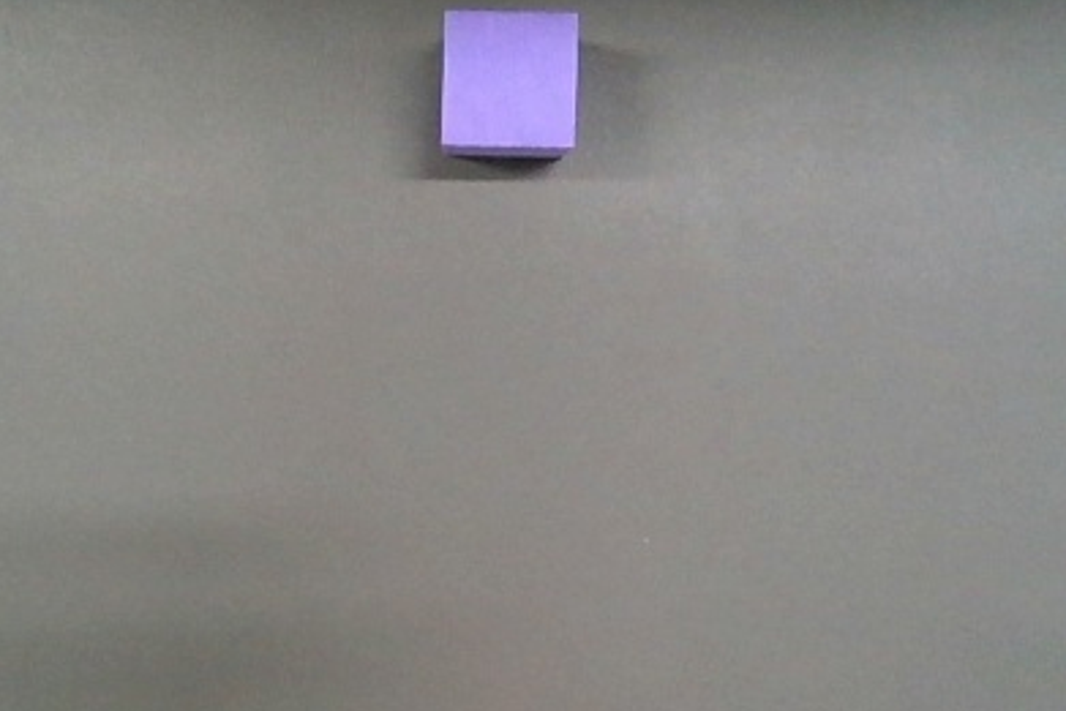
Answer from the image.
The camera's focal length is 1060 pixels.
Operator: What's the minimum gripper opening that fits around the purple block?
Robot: 6.1 centimetres
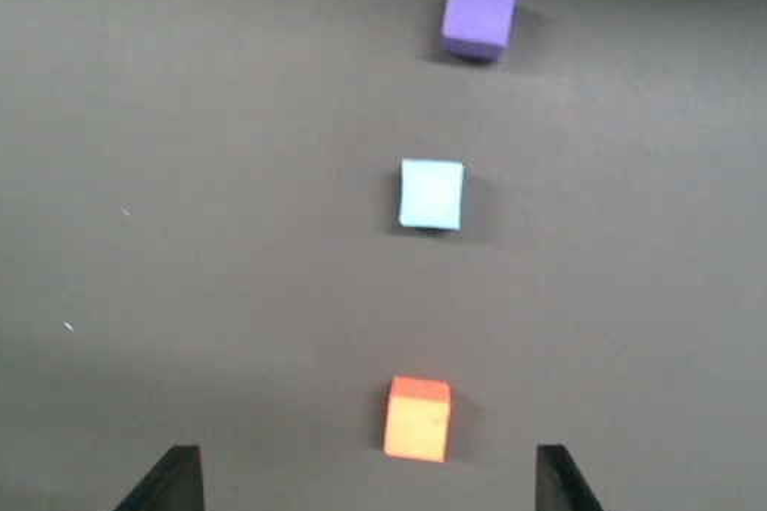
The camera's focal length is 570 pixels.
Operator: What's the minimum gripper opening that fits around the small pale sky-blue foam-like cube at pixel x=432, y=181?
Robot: 5.7 centimetres
